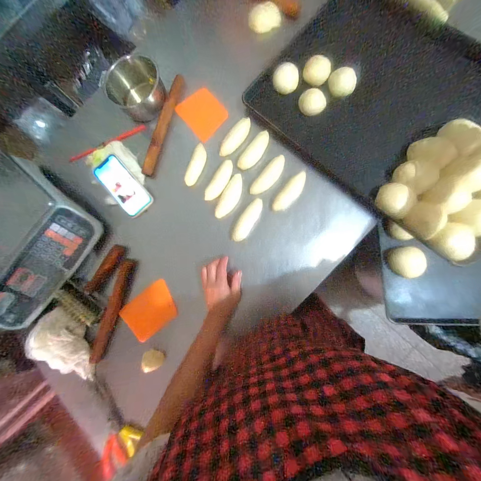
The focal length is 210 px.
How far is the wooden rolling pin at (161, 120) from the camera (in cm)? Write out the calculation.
Edges: (181, 75), (145, 176)
Actual size across the line of sight: about 27.6 cm
Size in the image = sqrt((181 - 145)^2 + (176 - 75)^2) = 107 px
Distance = focal length * actual size / size in the image = 210 * 27.6 / 107 = 54.2 cm
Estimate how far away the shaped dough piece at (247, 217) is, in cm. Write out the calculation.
Edges: (260, 198), (234, 241)
Actual size across the line of sight: about 11.5 cm
Size in the image = sqrt((260 - 234)^2 + (241 - 198)^2) = 50 px
Distance = focal length * actual size / size in the image = 210 * 11.5 / 50 = 48.3 cm
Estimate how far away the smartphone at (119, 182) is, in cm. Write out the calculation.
Edges: (101, 162), (144, 211)
Actual size across the line of sight: about 16.0 cm
Size in the image = sqrt((144 - 101)^2 + (211 - 162)^2) = 65 px
Distance = focal length * actual size / size in the image = 210 * 16.0 / 65 = 51.7 cm
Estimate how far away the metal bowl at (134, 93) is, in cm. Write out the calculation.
Edges: (108, 69), (159, 114)
Actual size across the line of sight: about 17.5 cm
Size in the image = sqrt((159 - 108)^2 + (114 - 69)^2) = 68 px
Distance = focal length * actual size / size in the image = 210 * 17.5 / 68 = 54.0 cm
